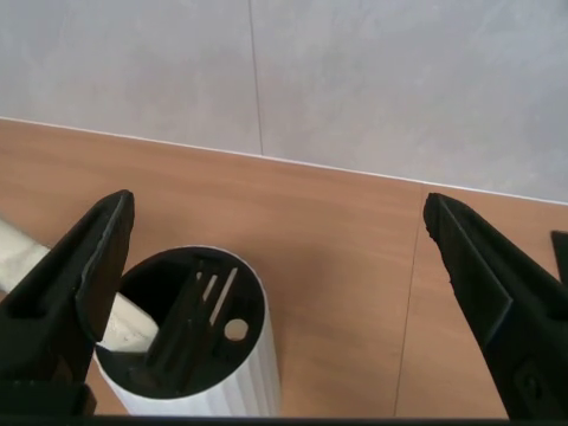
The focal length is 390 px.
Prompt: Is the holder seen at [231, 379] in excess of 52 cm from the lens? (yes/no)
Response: No

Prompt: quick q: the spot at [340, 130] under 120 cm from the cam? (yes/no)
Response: Yes

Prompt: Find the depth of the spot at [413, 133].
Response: About 67.4 cm

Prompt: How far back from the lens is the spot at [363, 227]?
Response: About 68.6 cm

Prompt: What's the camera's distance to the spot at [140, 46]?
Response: About 71.0 cm

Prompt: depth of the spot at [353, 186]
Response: About 74.2 cm

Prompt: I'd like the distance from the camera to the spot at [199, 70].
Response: About 71.0 cm

